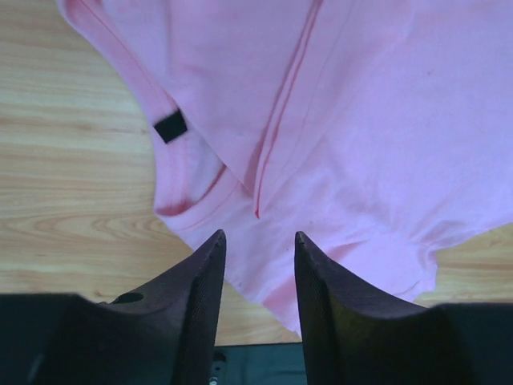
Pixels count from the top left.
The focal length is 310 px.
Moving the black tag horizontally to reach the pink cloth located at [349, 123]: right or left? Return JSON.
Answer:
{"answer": "right"}
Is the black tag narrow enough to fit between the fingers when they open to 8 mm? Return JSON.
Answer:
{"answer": false}
